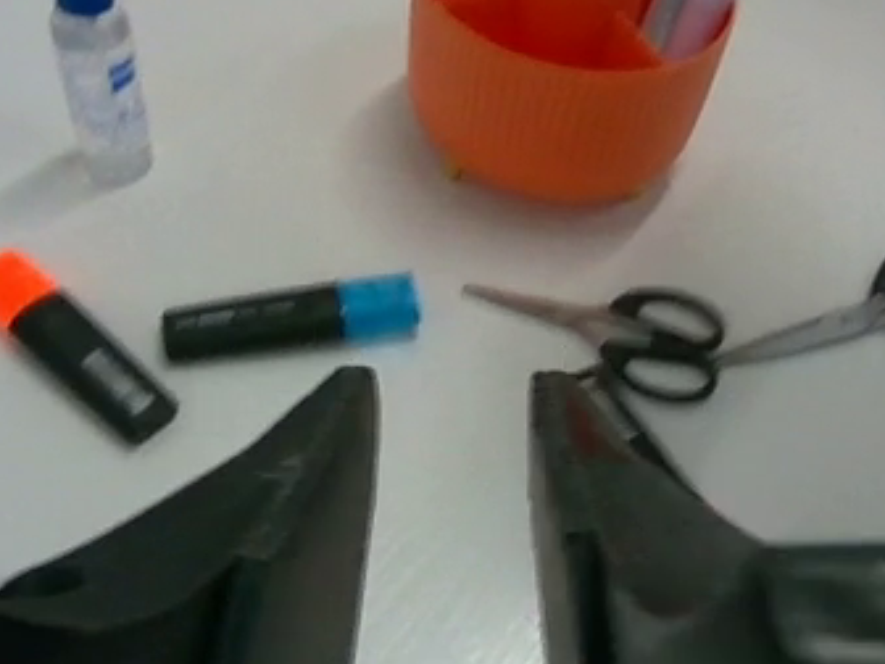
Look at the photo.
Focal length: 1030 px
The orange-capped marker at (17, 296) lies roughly 31.5 centimeters from the fingertips.
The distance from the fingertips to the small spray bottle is 32.5 centimeters.
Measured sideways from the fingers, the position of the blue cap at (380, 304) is 3.9 centimeters to the left.
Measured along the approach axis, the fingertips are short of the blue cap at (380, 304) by 17.8 centimeters.
